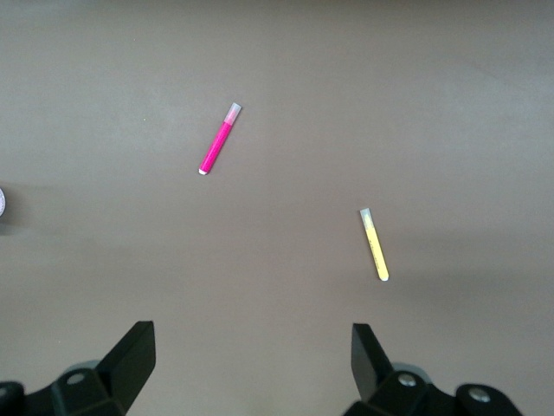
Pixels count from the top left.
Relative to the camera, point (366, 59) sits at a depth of 54.5 centimetres.
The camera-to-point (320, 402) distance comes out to 63.9 centimetres.
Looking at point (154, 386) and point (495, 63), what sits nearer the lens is point (495, 63).
